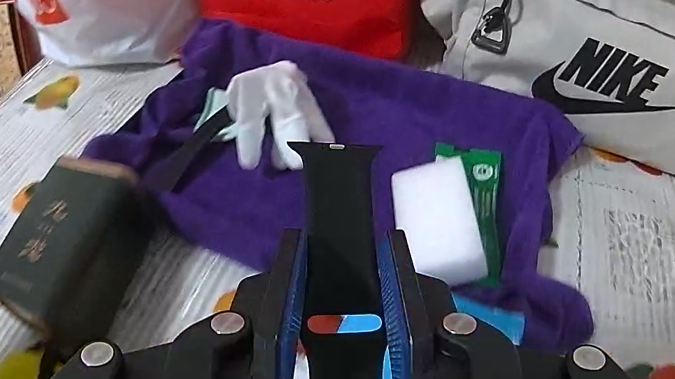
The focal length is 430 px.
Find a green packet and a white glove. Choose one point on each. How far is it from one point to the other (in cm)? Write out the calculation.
Green packet: at (482, 163), depth ~ 33.0 cm
White glove: at (274, 91), depth ~ 31.1 cm
Offset across the image ~ 17.1 cm
Depth offset = 33.0 - 31.1 = 1.9 cm
Distance = sqrt(offset across the image**2 + depth offset**2) = sqrt(17.1**2 + 1.9**2) = 17.2 cm
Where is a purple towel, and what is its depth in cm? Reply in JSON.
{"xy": [402, 110], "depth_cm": 38.2}
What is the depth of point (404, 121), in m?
0.372
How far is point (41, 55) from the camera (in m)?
0.757
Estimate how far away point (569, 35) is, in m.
0.305
